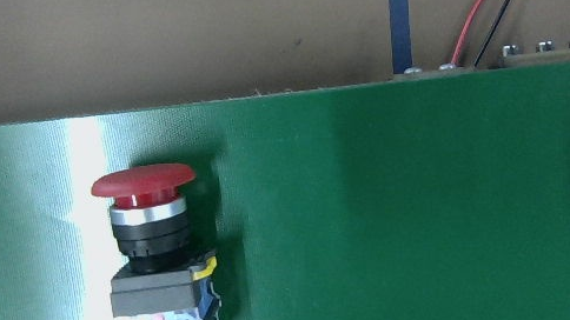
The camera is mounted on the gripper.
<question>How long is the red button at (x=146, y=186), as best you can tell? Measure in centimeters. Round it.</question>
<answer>4</answer>
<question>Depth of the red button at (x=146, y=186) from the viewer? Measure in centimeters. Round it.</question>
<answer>21</answer>
